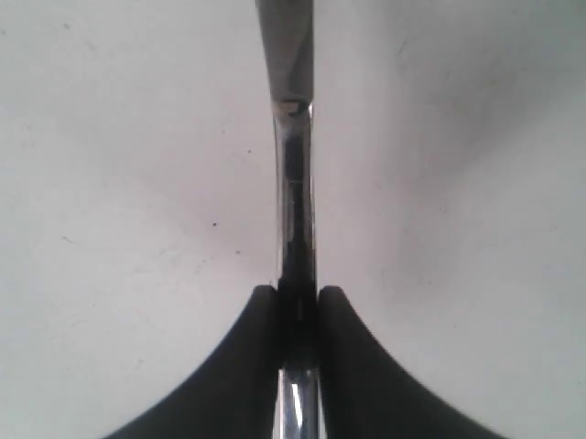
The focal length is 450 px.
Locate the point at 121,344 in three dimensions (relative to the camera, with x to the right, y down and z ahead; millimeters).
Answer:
(-58, 49, 155)

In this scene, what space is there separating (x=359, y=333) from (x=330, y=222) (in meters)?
0.061

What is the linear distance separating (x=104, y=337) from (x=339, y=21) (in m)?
0.130

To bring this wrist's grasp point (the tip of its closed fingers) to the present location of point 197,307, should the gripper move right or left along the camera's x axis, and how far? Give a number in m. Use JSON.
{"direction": "left", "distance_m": 0.033}

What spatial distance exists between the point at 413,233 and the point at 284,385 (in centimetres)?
6.4

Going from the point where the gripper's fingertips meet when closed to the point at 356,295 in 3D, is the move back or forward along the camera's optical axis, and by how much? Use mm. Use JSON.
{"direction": "forward", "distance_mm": 32}

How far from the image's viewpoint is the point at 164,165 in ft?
0.490

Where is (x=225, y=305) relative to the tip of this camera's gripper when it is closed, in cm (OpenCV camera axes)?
(-2.4, 0.4, 3.3)

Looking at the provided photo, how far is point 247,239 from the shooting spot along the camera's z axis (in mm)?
151

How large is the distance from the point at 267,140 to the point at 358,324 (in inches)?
2.87

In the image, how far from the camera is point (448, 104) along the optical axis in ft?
0.475

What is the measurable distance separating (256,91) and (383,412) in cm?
10.7

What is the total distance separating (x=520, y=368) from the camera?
0.505 feet

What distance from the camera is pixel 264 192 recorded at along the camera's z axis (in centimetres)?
14.9

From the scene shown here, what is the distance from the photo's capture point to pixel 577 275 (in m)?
0.150

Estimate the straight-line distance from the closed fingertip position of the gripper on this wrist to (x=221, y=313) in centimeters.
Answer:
4.2

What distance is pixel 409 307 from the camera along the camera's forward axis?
152mm

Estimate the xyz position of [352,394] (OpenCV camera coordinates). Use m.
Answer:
(0.009, 0.030, 0.070)

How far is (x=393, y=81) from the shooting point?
145 millimetres

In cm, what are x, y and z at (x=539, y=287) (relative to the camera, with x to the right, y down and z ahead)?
(8.2, 2.9, 15.1)

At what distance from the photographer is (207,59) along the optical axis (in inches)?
5.74

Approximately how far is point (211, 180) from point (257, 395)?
0.089m
